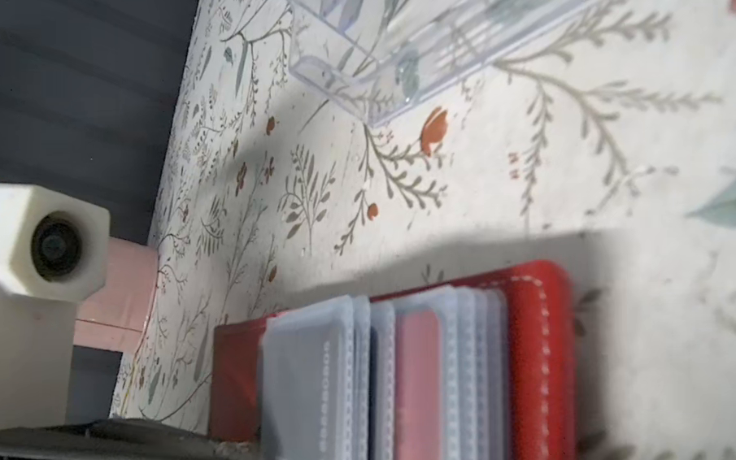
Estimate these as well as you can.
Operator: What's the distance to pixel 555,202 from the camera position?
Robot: Relative to the camera, pixel 555,202 sits at a depth of 9.9 centimetres.
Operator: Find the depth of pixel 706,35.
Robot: The depth of pixel 706,35 is 8.3 centimetres.
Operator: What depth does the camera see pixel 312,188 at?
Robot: The range from the camera to pixel 312,188 is 19.5 centimetres.
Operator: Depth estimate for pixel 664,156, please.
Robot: The distance between the lens and pixel 664,156 is 8.4 centimetres.
